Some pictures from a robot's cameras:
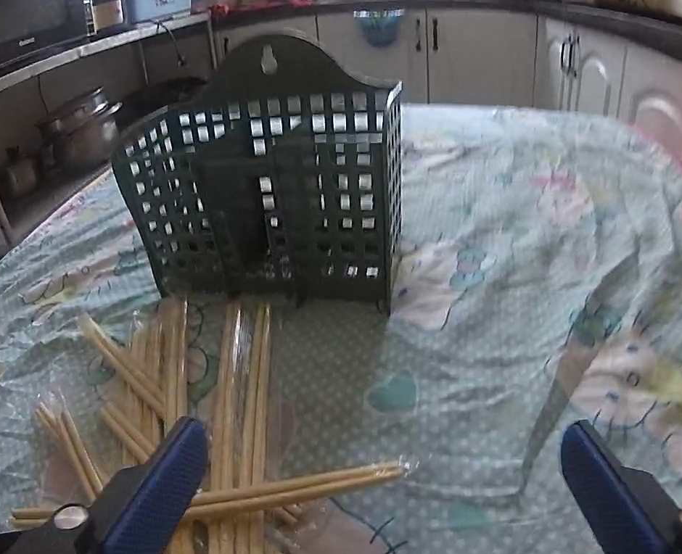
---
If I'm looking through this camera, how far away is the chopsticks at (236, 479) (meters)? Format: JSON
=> {"answer_m": 0.177}
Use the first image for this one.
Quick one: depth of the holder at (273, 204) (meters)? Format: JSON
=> {"answer_m": 0.258}
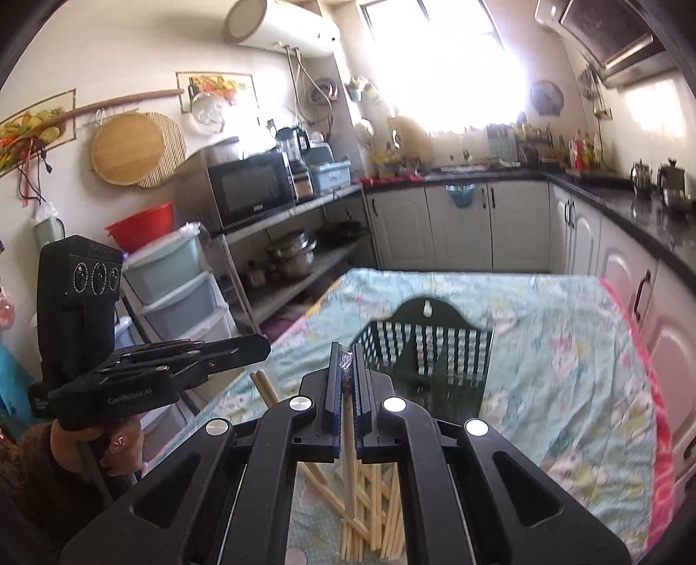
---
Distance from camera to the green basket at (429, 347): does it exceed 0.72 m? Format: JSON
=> {"answer": false}
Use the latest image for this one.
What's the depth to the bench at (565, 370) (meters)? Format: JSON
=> {"answer_m": 0.300}
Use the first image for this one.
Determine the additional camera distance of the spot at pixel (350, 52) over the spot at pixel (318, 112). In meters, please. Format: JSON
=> {"answer_m": 1.264}
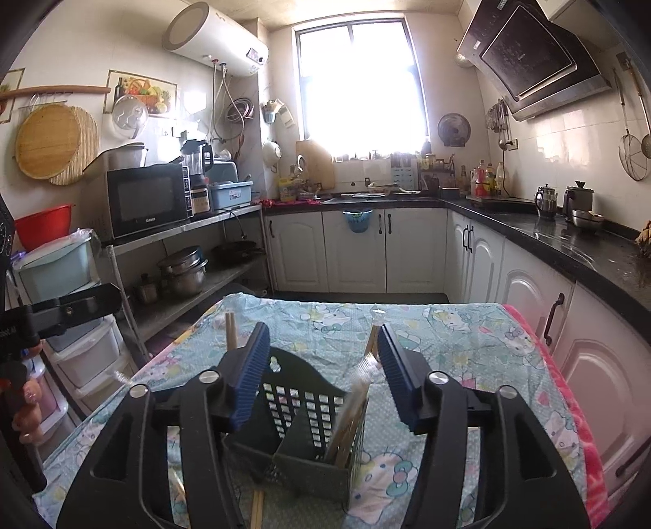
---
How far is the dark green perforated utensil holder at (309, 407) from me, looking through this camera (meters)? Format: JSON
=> {"answer_m": 0.219}
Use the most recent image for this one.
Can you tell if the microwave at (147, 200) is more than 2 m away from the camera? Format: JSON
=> {"answer": false}
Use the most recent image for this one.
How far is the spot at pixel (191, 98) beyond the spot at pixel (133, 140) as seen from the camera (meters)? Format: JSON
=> {"answer_m": 0.402}
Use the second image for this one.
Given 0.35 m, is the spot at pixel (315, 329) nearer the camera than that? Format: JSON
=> {"answer": false}
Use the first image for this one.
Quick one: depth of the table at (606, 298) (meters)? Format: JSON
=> {"answer_m": 0.248}
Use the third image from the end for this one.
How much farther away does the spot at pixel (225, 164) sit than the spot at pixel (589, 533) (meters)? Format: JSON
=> {"answer_m": 0.102}
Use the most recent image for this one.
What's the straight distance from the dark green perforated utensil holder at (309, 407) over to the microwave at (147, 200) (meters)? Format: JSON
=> {"answer_m": 0.980}
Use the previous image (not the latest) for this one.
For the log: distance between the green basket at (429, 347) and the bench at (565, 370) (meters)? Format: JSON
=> {"answer_m": 0.245}
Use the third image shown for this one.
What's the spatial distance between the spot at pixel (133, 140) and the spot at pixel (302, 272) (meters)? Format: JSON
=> {"answer_m": 1.435}
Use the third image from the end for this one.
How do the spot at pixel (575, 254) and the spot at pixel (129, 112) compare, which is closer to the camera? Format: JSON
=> {"answer": "spot at pixel (575, 254)"}
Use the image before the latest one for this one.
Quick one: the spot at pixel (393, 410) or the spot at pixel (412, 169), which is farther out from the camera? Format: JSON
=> {"answer": "spot at pixel (412, 169)"}
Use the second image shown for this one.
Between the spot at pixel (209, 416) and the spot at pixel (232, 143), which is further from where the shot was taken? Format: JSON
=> {"answer": "spot at pixel (232, 143)"}
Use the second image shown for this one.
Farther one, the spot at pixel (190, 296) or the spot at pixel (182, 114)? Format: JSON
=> {"answer": "spot at pixel (182, 114)"}
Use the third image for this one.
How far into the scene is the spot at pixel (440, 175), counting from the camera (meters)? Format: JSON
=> {"answer_m": 1.745}
